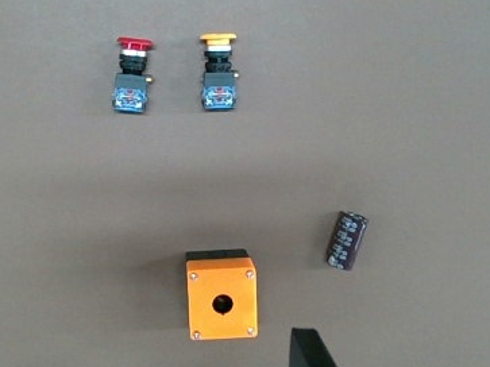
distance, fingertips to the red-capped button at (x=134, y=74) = 42.1 centimetres
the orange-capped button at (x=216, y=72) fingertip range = 41.7 centimetres
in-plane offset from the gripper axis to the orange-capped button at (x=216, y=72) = right by 5.7 centimetres, then up by 9.8 centimetres
